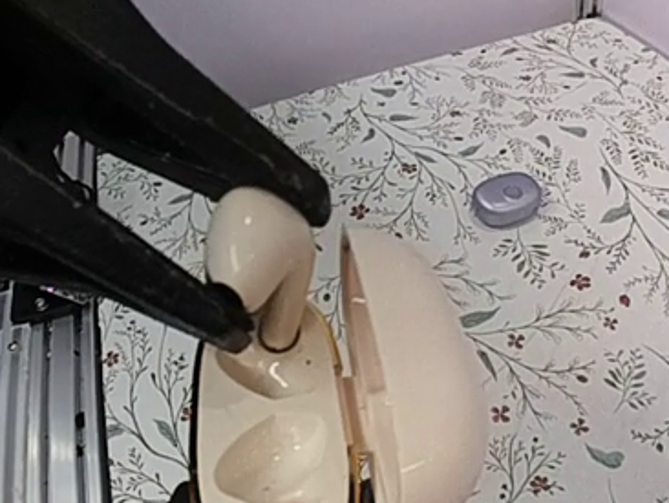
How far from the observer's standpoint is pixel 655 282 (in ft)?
1.500

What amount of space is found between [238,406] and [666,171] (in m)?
0.579

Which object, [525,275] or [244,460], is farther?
[525,275]

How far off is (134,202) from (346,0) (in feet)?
1.197

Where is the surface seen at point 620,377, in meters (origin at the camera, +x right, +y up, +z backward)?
(0.202, -0.091, -0.404)

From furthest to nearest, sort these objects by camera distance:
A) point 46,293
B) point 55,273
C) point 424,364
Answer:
1. point 46,293
2. point 55,273
3. point 424,364

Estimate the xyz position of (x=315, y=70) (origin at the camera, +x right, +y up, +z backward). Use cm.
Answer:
(-2.3, 23.5, -78.7)

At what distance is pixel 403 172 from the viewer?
0.599 metres

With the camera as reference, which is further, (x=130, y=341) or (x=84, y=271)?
(x=130, y=341)

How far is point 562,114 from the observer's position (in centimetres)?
63.3

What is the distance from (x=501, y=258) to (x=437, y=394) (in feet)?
1.466

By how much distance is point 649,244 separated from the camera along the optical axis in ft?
1.596

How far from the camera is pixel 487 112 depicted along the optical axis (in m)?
0.654

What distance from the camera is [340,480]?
0.080m

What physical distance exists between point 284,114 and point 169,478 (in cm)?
44.3

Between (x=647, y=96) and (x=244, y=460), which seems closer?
(x=244, y=460)

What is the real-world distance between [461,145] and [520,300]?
209 millimetres

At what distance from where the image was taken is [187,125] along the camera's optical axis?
8.4 cm

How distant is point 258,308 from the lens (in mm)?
94

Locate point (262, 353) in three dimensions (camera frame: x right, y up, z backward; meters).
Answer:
(-0.011, -0.016, -0.093)

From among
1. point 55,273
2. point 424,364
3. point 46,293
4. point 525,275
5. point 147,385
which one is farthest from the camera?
point 46,293

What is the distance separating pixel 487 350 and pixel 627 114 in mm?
351

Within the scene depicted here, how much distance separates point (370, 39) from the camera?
781 millimetres
